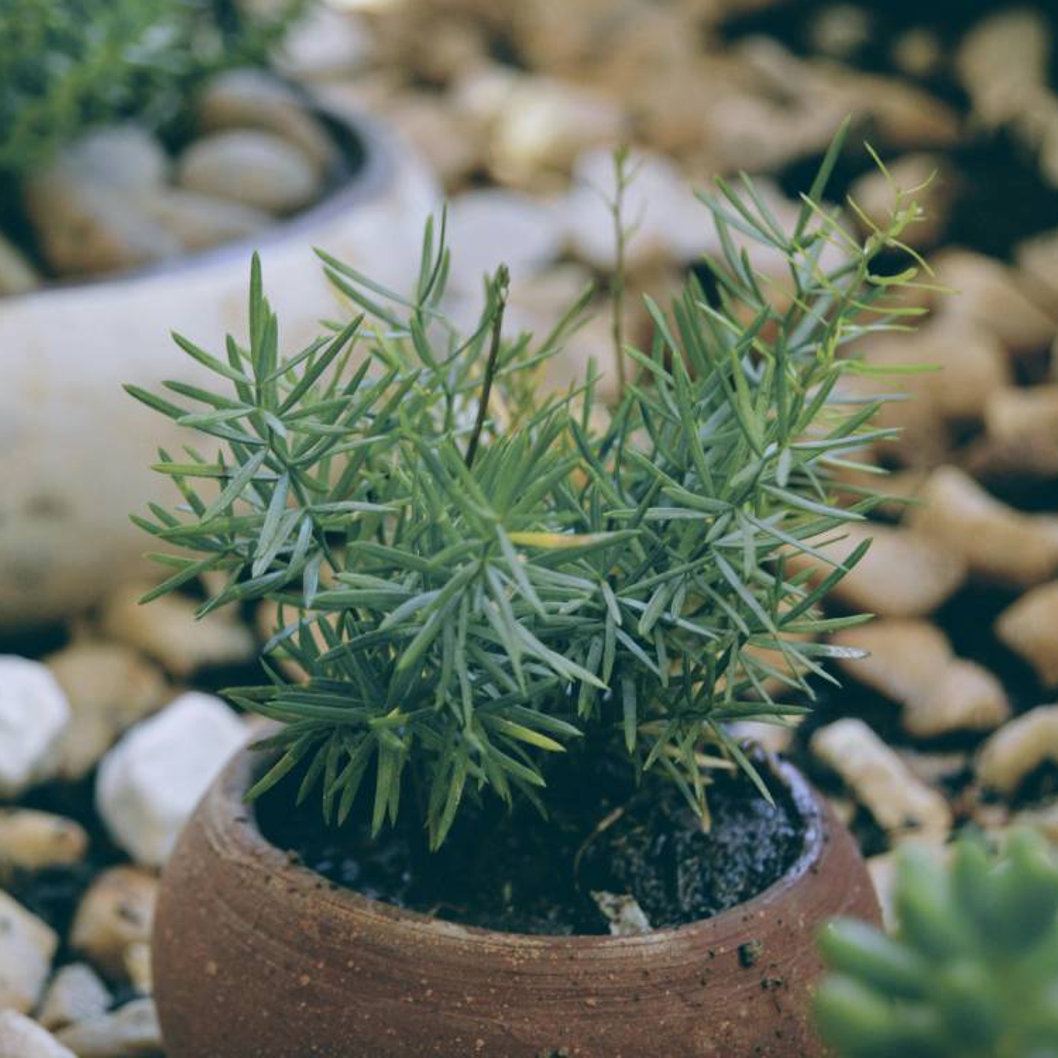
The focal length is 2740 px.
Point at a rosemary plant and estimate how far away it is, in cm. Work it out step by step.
Location: (529, 518)
Opposite edges: (154, 591), (876, 404)
Apparent size = sqrt((876 - 154)**2 + (591 - 404)**2) = 746 px
True size ~ 13.7 cm
Depth = focal length * true size / apparent size = 2740 * 13.7 / 746 = 50.3 cm
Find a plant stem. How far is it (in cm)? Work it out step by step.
Location: (491, 363)
Opposite edges: (471, 467), (505, 265)
Apparent size = sqrt((505 - 471)**2 + (467 - 265)**2) = 205 px
True size ~ 3.7 cm
Depth = focal length * true size / apparent size = 2740 * 3.7 / 205 = 49.5 cm
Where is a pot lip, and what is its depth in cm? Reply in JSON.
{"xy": [301, 226], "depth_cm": 76.2}
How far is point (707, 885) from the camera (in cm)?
52.0
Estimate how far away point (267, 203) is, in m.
0.829
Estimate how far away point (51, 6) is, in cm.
76.4
